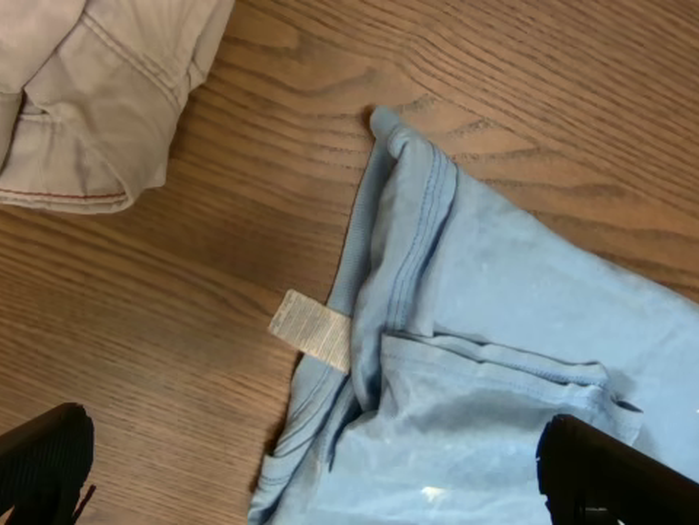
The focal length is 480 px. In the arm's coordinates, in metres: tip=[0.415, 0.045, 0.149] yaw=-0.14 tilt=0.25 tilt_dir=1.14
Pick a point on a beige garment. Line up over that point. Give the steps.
Beige garment: at (21, 94)
Where the gripper would land: (295, 265)
Gap right in the image: about -0.098 m
Gap up in the image: about 0.075 m
Image right, in the arm's axes = (cos(yaw), sin(yaw)) = (cos(-0.14), sin(-0.14)) = (0.990, -0.140)
Image up, in the arm's axes = (-sin(yaw), cos(yaw)) = (0.140, 0.990)
Move = gap right * image right + gap up * image up = -0.098 * (0.990, -0.140) + 0.075 * (0.140, 0.990) = (-0.087, 0.088) m
Target = tip + move = (0.415, 0.045) + (-0.087, 0.088) = (0.328, 0.133) m
Distance to move = sqrt((-0.087)^2 + 0.088^2) = 0.124 m
Lined up before the move (within 0.02 m)? 0.124 >= 0.02, so no
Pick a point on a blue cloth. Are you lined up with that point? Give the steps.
Blue cloth: at (513, 333)
Where the gripper would land: (295, 265)
Gap right in the image: about 0.115 m
Gap up in the image: about -0.033 m
Image right, in the arm's axes = (cos(yaw), sin(yaw)) = (cos(-0.14), sin(-0.14)) = (0.990, -0.140)
Image up, in the arm's axes = (-sin(yaw), cos(yaw)) = (0.140, 0.990)
Move = gap right * image right + gap up * image up = 0.115 * (0.990, -0.140) + (-0.033) * (0.140, 0.990) = (0.109, -0.049) m
Target = tip + move = (0.415, 0.045) + (0.109, -0.049) = (0.524, -0.004) m
Distance to move = sqrt(0.109^2 + (-0.049)^2) = 0.120 m
Lined up (within 0.02 m)? 0.120 >= 0.02, so no
